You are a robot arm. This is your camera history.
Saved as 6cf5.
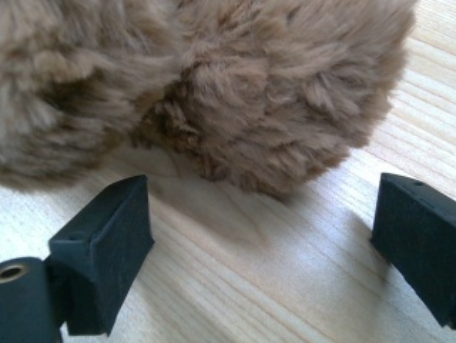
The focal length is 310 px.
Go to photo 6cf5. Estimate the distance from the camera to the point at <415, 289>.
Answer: Around 7 centimeters.
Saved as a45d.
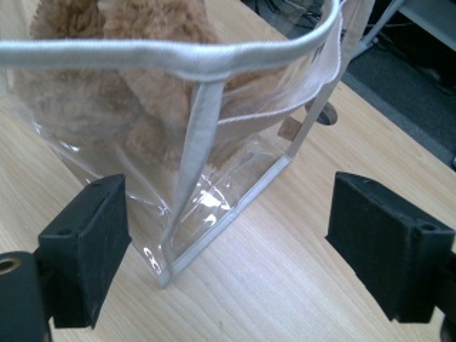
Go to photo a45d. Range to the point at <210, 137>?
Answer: Around 12 centimeters.
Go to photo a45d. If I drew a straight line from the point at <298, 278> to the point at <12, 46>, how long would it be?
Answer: Approximately 28 centimeters.
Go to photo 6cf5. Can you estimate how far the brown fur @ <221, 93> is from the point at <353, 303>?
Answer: Best guess: 7 centimeters.
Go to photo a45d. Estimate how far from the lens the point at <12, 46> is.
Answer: The point at <12, 46> sits about 9 centimeters away.
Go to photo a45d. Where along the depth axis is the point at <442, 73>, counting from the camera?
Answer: It's roughly 206 centimeters from the lens.
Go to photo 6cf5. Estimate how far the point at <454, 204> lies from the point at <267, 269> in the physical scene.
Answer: It's about 6 centimeters.
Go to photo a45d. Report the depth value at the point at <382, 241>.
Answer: I'd say 8 centimeters.
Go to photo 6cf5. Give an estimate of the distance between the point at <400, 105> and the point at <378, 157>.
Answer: Roughly 3 centimeters in a straight line.
